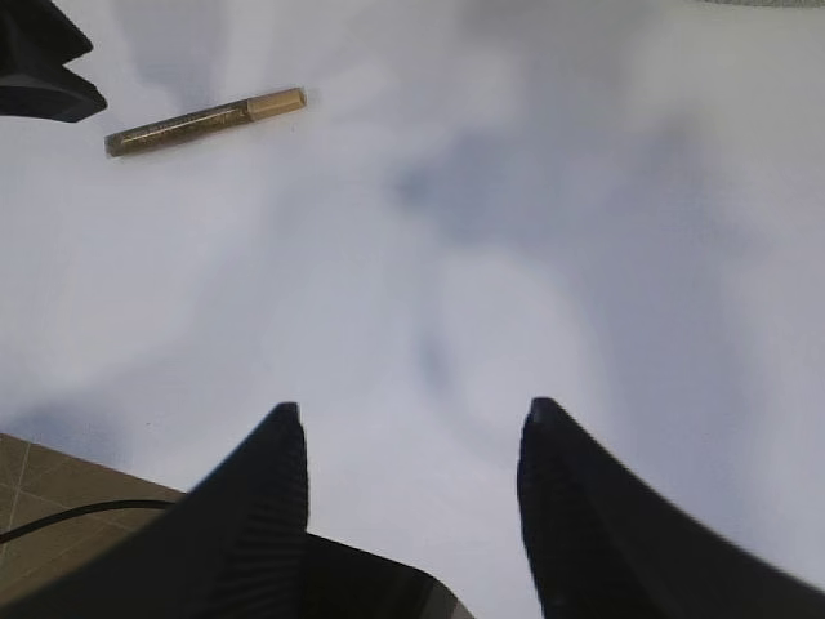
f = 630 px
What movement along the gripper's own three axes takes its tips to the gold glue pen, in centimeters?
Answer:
left: 12.9; up: 0.0; forward: 29.4
